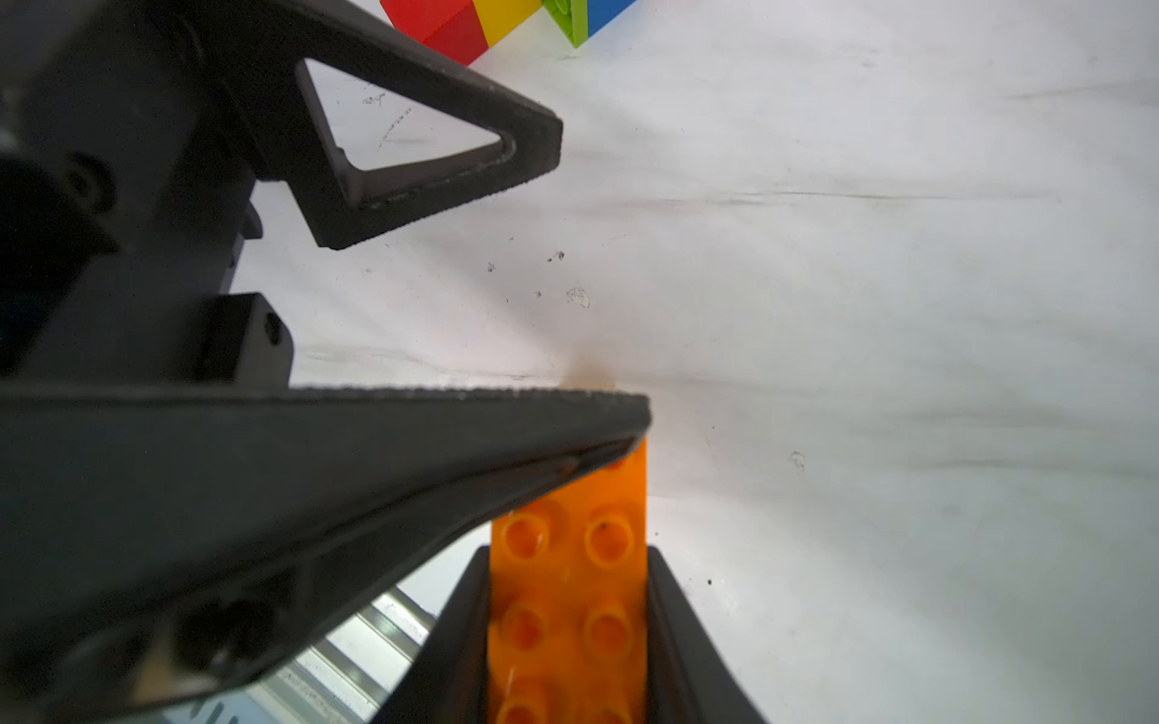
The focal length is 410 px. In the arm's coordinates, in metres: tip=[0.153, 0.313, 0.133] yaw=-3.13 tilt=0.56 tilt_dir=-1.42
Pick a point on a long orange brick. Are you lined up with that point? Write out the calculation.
Long orange brick: pixel (568, 601)
Where the gripper would land: (568, 578)
Gap right in the picture ~ 0.001 m
Gap up in the picture ~ 0.004 m
Picture right, in the arm's axes = (cos(yaw), sin(yaw)) = (cos(-3.13), sin(-3.13)) = (-1.000, -0.012)
Picture up, in the arm's axes = (-sin(yaw), cos(yaw)) = (0.012, -1.000)
Move = gap right * picture right + gap up * picture up = 0.001 * (-1.000, -0.012) + 0.004 * (0.012, -1.000) = (-0.001, -0.004) m
Goal = tip + move = (0.153, 0.313) + (-0.001, -0.004) = (0.152, 0.309) m
Distance to move = sqrt((-0.001)**2 + (-0.004)**2) = 0.004 m
Lined up (within 0.02 m)? 0.004 < 0.02, so yes
